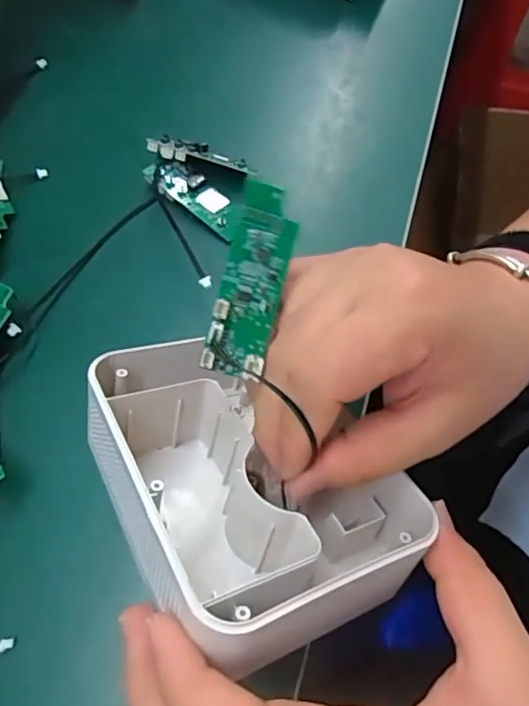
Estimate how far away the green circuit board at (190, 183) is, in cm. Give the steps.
Edges: (146, 149), (242, 193)
Real size ≈ 6.5 cm
Size in the image = √((242 - 146)² + (193 - 149)²) = 106 px
Focal length ≈ 560 px
Depth = focal length · real size / size in the image = 560 · 6.5 / 106 = 34.3 cm
